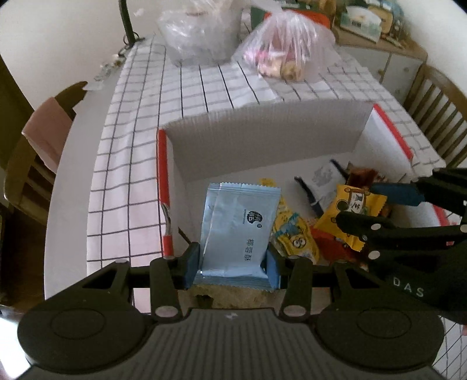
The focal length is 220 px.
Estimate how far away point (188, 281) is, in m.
0.10
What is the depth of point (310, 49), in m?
0.35
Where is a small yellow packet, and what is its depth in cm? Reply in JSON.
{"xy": [291, 230], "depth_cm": 23.3}
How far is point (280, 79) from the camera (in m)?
0.42
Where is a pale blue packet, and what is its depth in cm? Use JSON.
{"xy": [234, 245], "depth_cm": 13.6}
